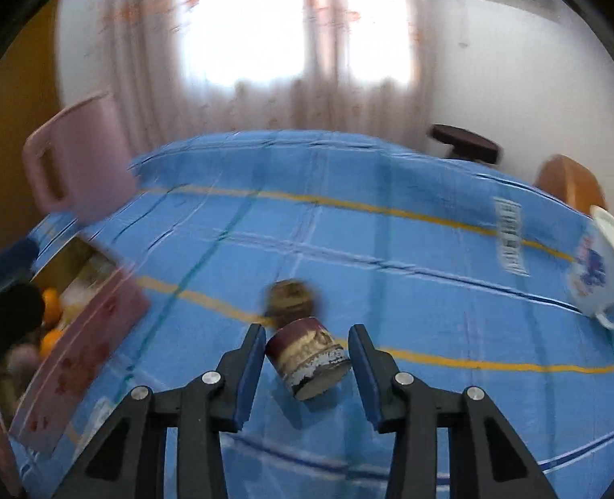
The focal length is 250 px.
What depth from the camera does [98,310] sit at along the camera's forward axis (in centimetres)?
12.8

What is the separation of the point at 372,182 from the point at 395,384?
0.23 m

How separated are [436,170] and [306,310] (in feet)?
0.70

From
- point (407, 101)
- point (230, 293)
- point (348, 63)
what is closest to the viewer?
point (230, 293)

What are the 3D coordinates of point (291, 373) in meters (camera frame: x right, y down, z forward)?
(-0.007, 0.053, 0.097)

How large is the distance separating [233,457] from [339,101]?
1.53 metres

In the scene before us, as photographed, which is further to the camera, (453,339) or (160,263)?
(160,263)

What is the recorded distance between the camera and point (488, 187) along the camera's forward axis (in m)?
0.22

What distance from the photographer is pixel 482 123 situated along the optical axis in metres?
1.57

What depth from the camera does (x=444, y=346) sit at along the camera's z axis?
139 mm

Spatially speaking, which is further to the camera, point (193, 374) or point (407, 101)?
point (407, 101)

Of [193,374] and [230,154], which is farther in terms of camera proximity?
[230,154]

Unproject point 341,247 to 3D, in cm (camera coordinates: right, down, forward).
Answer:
(3.1, -0.2, 22.1)

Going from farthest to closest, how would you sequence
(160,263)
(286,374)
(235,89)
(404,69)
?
(404,69), (235,89), (160,263), (286,374)

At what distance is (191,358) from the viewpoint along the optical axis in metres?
0.14

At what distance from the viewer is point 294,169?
0.29 metres

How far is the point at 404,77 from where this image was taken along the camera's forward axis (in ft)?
4.87

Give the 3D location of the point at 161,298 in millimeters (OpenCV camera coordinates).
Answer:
(-124, 40, 182)

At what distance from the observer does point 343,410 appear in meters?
0.12

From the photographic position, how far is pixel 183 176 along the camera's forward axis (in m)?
0.34

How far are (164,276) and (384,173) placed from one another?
0.825 ft

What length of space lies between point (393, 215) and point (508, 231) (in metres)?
0.14

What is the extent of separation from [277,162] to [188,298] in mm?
201
